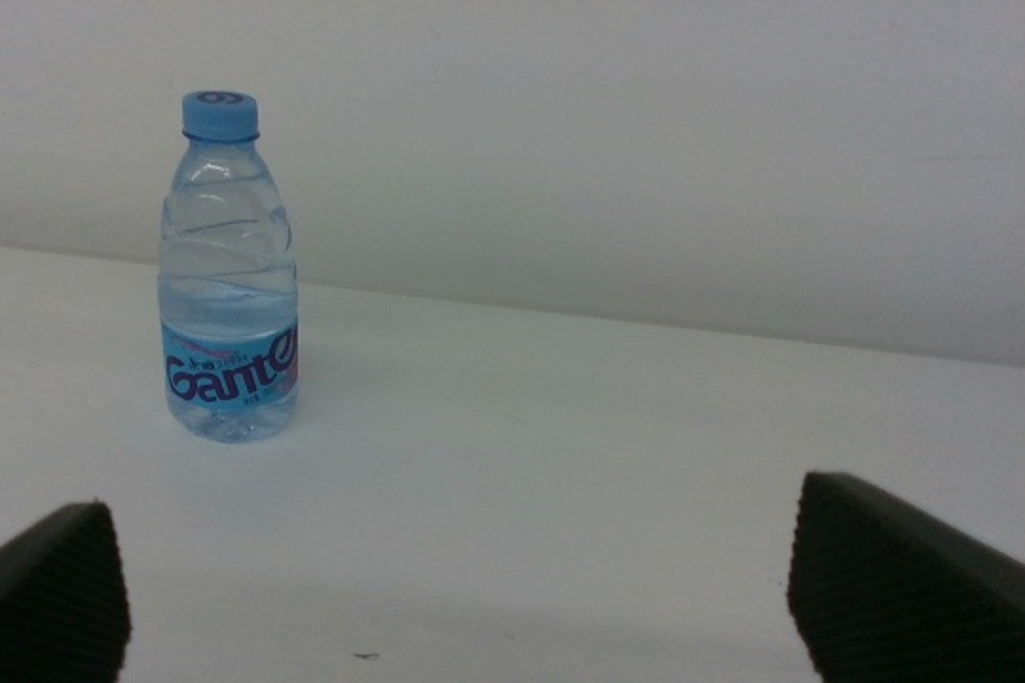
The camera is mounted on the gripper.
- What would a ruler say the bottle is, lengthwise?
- 0.164 m
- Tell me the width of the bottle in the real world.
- 0.061 m
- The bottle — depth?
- 0.385 m
